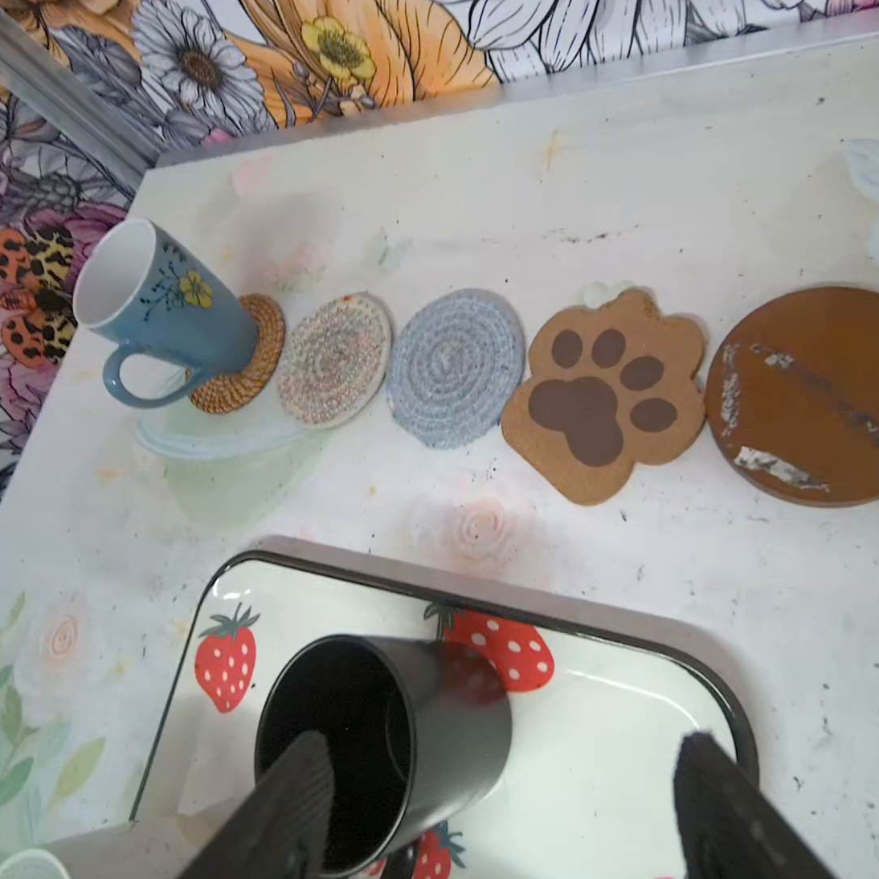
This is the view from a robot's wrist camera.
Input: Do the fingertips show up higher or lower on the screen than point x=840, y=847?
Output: Higher
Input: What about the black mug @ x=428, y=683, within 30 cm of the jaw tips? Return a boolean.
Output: True
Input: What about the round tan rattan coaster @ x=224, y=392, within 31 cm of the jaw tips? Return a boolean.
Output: False
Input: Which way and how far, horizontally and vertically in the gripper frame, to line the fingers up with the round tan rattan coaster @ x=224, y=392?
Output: Left by 22.9 cm; down by 7.3 cm
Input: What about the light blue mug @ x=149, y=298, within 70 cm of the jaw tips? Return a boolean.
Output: True
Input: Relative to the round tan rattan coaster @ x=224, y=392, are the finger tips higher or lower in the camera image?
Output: Lower
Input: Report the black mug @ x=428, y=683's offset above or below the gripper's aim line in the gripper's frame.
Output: Down by 9.4 cm
